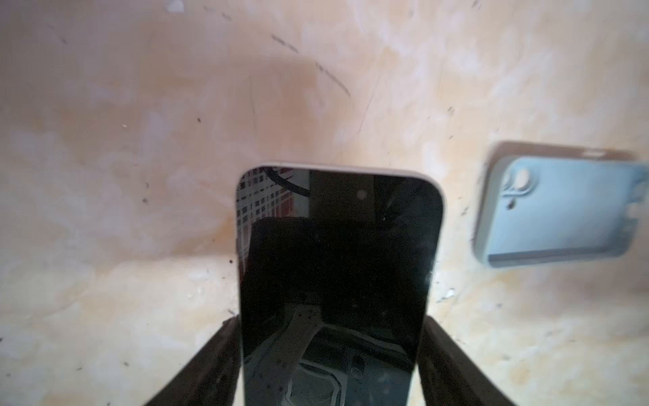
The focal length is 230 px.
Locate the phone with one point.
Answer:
(337, 246)

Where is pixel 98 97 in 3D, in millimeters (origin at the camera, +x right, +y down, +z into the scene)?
(-99, -41, 97)

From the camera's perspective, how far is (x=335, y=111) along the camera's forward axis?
121 millimetres

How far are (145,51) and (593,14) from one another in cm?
25.6

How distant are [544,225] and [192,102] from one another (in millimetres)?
243

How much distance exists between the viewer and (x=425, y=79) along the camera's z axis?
0.422 ft

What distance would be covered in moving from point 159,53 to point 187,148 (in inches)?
1.51

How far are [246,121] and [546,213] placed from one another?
0.216 metres

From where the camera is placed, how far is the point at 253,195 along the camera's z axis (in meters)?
0.073

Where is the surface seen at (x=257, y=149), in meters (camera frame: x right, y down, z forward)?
(-0.037, -0.024, 0.116)

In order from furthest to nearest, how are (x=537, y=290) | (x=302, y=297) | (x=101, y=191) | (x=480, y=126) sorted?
(x=537, y=290) > (x=480, y=126) > (x=101, y=191) > (x=302, y=297)

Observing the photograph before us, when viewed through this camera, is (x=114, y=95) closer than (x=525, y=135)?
Yes

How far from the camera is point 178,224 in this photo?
4.52 inches

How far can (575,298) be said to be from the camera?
202 mm

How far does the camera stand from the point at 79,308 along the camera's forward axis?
0.113 meters

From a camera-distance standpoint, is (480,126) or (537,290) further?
(537,290)

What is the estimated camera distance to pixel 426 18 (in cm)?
12.2

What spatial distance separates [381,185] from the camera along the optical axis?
2.76 inches
